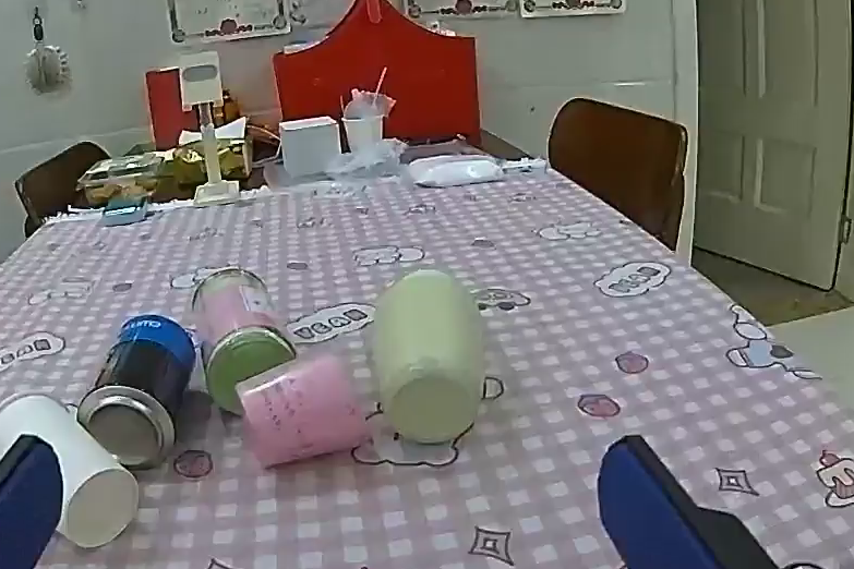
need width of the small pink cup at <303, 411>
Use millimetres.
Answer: Approx. 68 mm
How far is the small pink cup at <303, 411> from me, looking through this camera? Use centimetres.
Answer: Approx. 39.2 cm
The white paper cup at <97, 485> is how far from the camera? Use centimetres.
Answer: Approx. 33.7 cm
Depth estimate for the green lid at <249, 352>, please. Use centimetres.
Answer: Approx. 45.4 cm
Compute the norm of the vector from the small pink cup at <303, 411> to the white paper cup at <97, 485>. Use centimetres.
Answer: Approx. 12.8 cm
